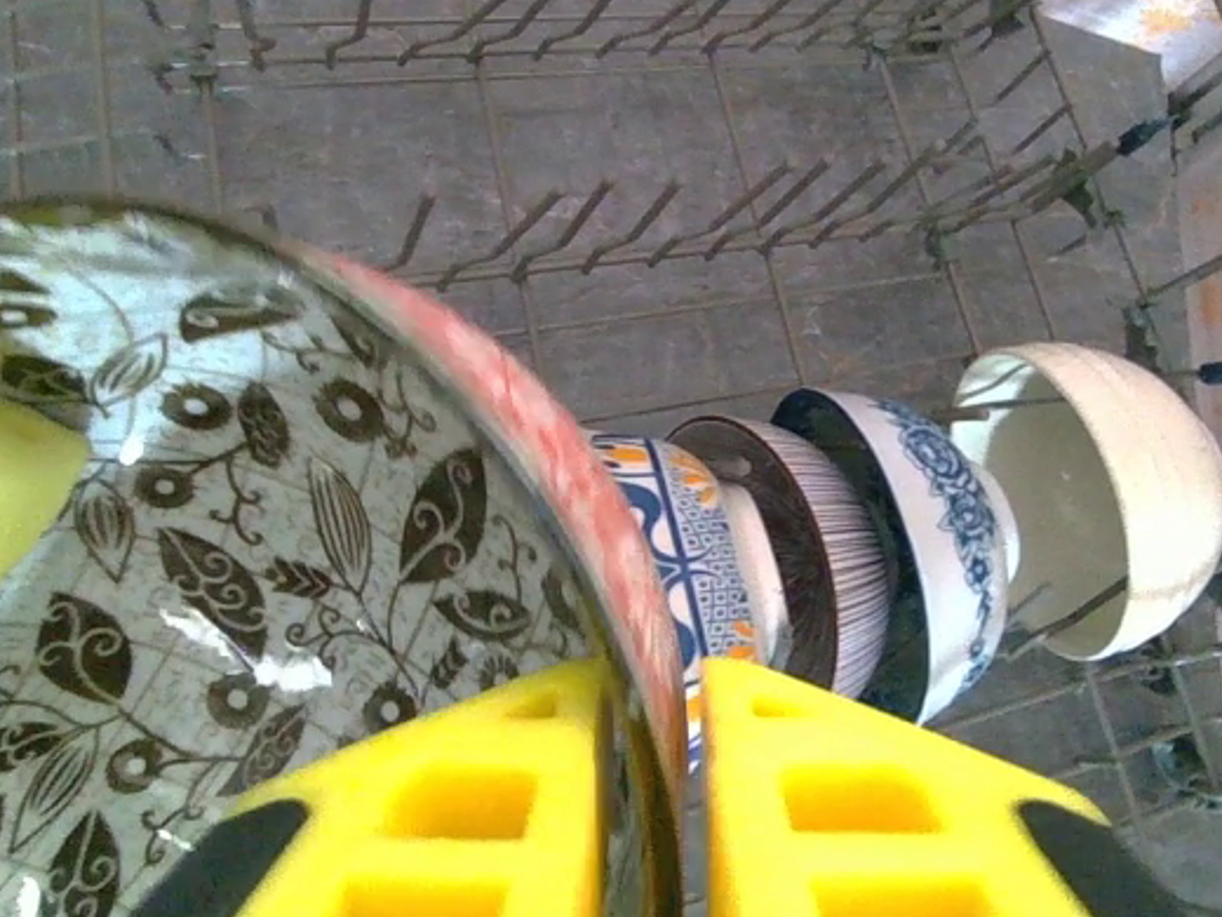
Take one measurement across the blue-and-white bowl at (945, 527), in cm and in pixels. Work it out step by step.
Real size ≈ 9.2 cm
Edges: (869, 397), (964, 691)
Size in pixels = √((964 − 869)² + (691 − 397)²) = 309 px
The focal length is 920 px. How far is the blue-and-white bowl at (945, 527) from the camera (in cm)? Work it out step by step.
Distance from the camera = focal length × real size ÷ size in pixels = 920 × 9.2 ÷ 309 = 27.4 cm
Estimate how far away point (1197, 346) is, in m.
0.56
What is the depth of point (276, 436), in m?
0.13
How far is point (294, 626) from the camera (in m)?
0.14
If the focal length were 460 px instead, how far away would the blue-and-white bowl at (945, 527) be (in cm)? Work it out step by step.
Distance from the camera = focal length × real size ÷ size in pixels = 460 × 9.2 ÷ 309 = 13.7 cm
